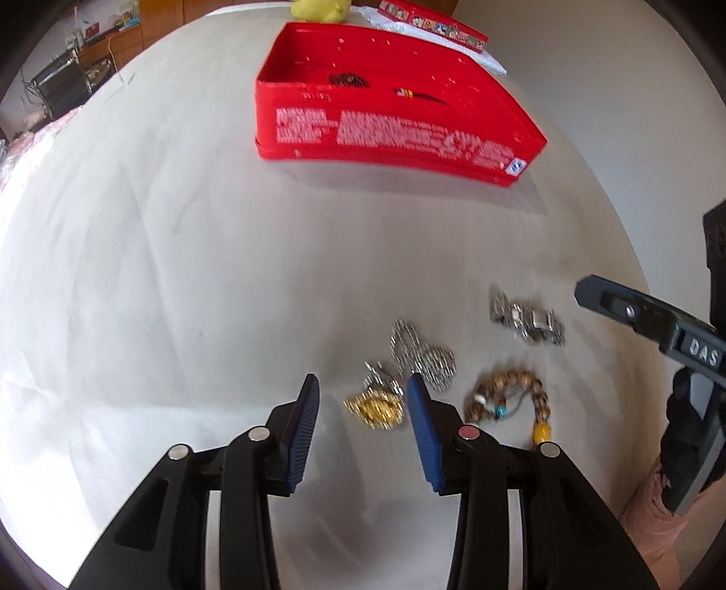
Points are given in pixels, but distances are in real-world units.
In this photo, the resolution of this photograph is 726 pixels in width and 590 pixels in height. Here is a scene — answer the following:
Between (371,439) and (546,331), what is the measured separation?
0.149m

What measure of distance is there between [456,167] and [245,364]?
221 millimetres

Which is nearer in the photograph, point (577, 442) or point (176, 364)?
point (176, 364)

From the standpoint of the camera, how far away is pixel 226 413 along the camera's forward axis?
0.122 m

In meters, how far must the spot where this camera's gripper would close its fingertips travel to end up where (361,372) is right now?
0.015

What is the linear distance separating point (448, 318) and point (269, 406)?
0.116m

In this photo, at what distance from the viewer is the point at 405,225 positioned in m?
0.186

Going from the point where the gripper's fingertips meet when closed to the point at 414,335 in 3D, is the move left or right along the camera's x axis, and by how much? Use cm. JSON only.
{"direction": "right", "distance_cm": 3.0}

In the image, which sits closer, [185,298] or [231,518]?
[231,518]

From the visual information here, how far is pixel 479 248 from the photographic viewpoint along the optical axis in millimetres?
195

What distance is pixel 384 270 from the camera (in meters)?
0.170

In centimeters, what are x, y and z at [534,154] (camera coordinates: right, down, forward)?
(15.5, -14.0, 18.8)

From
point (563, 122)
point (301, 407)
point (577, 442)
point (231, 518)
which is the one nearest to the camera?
point (231, 518)

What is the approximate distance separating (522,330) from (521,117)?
219 millimetres

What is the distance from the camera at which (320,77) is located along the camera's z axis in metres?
0.244

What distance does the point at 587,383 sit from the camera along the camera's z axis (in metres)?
0.181

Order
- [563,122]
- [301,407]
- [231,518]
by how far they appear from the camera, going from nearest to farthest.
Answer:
[231,518]
[301,407]
[563,122]

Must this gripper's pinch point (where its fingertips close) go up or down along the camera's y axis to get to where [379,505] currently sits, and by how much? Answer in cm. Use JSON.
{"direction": "down", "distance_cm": 7.0}

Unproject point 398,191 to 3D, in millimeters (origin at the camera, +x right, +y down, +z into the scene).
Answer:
(27, -89, 197)

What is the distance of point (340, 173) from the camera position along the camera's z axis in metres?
0.191

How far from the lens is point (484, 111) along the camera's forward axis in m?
0.256

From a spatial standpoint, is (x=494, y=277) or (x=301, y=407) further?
(x=494, y=277)

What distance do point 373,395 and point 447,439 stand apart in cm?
6.9

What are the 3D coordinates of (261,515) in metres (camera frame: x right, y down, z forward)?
(-0.024, 0.048, 0.048)

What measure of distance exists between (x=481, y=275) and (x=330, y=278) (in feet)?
0.352

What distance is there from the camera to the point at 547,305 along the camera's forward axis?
0.639 feet

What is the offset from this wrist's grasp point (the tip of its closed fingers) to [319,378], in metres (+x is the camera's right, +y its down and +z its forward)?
(-0.022, 0.001, 0.009)
